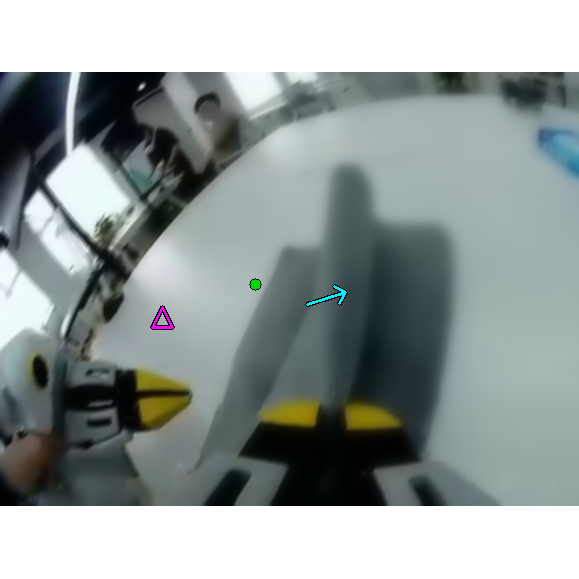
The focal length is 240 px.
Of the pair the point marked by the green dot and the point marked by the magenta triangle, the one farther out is the point marked by the magenta triangle.
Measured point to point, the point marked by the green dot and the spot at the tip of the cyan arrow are 18.0 cm apart.
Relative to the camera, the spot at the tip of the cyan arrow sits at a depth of 12.2 cm.
